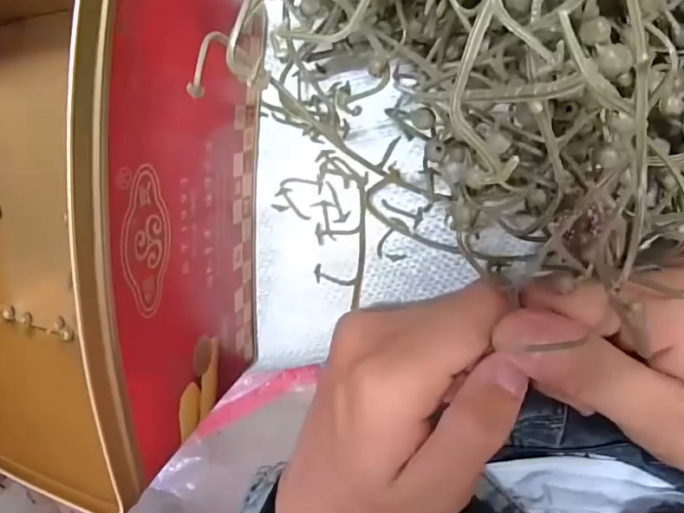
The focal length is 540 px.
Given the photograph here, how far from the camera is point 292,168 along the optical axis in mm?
231

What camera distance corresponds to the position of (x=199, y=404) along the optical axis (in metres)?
0.20

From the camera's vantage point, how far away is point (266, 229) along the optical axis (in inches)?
9.53

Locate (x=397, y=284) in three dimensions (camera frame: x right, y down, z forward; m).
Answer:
(0.024, 0.012, 0.235)

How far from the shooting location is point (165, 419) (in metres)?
0.18

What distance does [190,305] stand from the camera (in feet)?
0.62

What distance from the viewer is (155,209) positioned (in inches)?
6.25

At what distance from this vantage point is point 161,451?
0.17 m

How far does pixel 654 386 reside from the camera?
0.448ft

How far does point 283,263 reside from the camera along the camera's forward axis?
24.5cm
